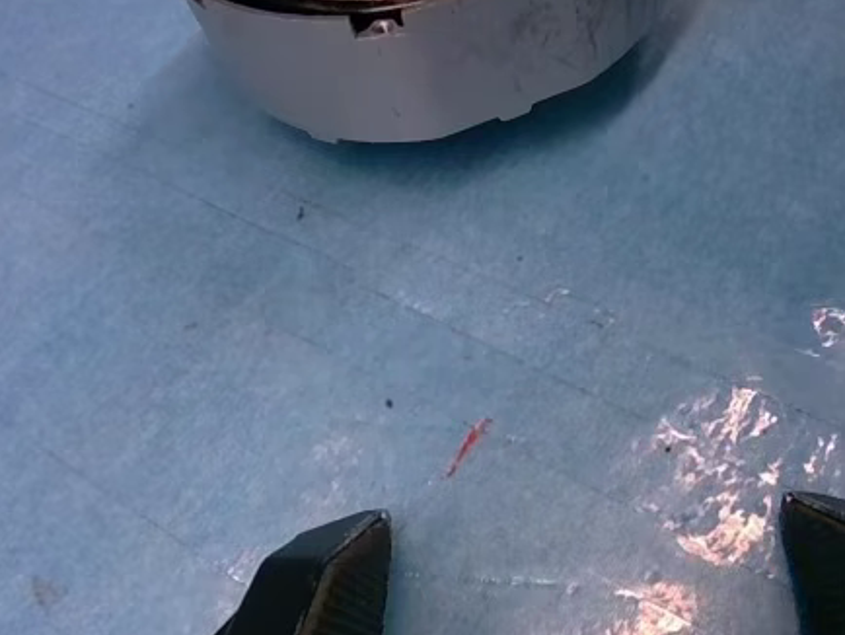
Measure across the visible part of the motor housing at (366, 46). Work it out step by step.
Real size ≈ 7.1 cm
Edges: (211, 46), (633, 46)
Size in the image = 633 - 211 = 422 px
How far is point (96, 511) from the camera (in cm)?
12.0
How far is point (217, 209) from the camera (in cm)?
14.6
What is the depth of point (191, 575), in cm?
11.3
